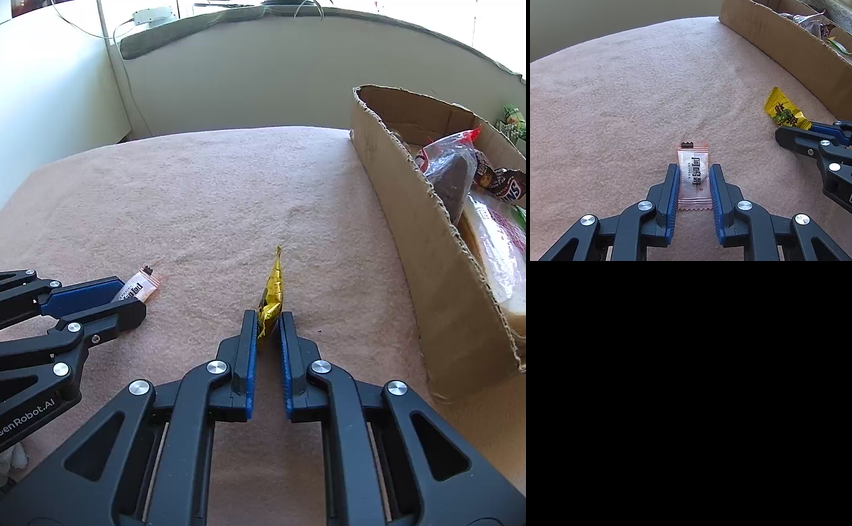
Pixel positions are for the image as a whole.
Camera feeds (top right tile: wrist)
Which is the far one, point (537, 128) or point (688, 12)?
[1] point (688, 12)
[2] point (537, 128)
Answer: [1]
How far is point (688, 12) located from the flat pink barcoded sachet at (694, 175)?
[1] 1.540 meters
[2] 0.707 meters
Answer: [2]
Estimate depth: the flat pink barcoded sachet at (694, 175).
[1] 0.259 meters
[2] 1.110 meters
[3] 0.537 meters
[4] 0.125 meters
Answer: [4]
